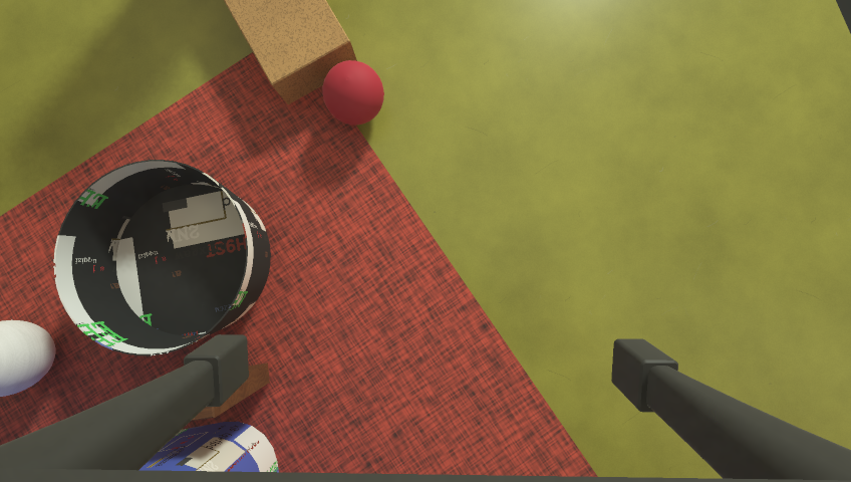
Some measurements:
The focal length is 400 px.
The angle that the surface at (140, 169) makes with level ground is 83°.
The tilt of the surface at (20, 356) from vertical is 27°.
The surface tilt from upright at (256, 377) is 0°.
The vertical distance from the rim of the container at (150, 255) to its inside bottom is 42 mm.
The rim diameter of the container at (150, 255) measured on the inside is 119 mm.
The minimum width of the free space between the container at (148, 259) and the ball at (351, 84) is 86 mm.
